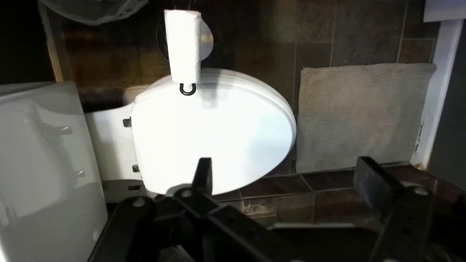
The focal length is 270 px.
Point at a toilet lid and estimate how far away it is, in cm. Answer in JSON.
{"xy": [214, 135], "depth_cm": 69.8}
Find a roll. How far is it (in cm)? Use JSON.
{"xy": [184, 47], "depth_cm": 46.0}
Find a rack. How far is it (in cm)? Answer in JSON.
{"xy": [187, 94], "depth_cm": 49.0}
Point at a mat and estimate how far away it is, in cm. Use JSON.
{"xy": [364, 116], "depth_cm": 117.4}
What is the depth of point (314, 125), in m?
1.156
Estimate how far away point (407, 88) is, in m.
1.159
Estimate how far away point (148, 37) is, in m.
1.006
